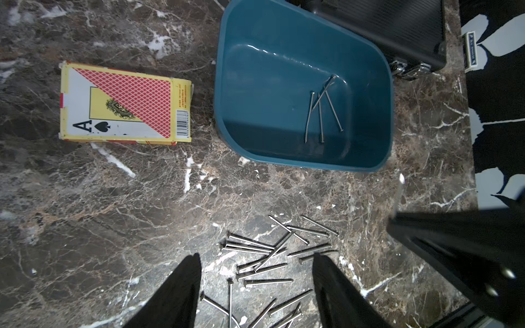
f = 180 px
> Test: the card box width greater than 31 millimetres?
yep
